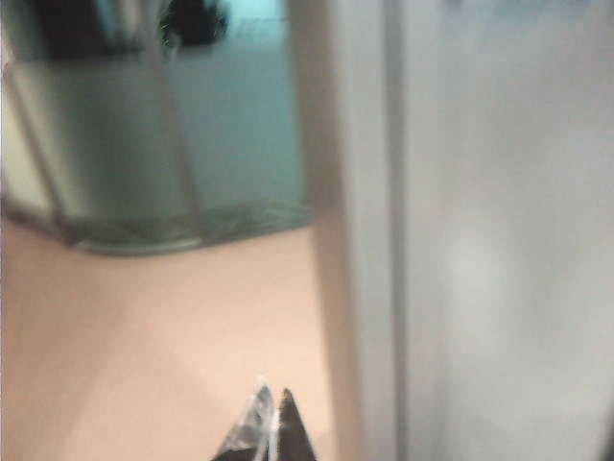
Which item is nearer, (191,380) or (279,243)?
(191,380)

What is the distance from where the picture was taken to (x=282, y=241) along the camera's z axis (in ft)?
9.126

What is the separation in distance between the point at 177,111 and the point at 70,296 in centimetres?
116.4

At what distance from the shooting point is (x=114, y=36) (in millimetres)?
2294

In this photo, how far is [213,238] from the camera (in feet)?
9.202

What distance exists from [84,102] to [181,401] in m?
1.618

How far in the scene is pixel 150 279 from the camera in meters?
2.489

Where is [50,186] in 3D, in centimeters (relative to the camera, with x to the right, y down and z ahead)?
(-162.5, -27.5, 268.8)

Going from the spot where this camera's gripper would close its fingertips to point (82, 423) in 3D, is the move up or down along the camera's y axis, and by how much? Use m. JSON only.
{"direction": "down", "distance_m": 0.668}

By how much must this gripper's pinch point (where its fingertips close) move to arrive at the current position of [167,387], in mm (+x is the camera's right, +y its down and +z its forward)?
(-579, 582, 1647)

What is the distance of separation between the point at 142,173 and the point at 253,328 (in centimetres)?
115.0

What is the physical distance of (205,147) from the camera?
249.4cm

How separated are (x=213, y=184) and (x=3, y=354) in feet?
4.376

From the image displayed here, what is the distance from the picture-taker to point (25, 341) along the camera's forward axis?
2074 millimetres

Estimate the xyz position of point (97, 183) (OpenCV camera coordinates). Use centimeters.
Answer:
(-125.8, -27.6, 252.8)

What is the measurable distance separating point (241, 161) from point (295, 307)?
97.6 cm

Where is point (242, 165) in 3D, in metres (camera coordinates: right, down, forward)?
(-0.438, -0.396, 2.612)

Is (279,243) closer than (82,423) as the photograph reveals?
No

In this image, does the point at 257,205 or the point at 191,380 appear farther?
the point at 257,205

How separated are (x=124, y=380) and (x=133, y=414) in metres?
0.204

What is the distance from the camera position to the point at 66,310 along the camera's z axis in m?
2.270

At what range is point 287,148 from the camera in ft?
8.646

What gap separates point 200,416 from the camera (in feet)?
5.271

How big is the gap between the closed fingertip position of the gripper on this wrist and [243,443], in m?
0.017
